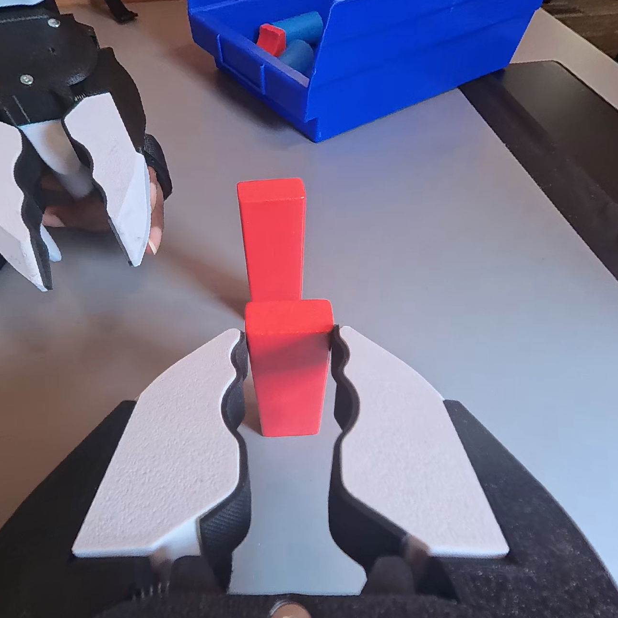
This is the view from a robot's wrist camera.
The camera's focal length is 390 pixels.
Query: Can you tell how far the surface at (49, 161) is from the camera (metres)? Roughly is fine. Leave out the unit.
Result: 0.22
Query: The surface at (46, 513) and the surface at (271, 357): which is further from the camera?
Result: surface at (271, 357)
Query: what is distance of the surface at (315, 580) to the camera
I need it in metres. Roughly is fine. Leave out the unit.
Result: 0.15
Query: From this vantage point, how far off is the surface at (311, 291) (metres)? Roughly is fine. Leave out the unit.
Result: 0.26
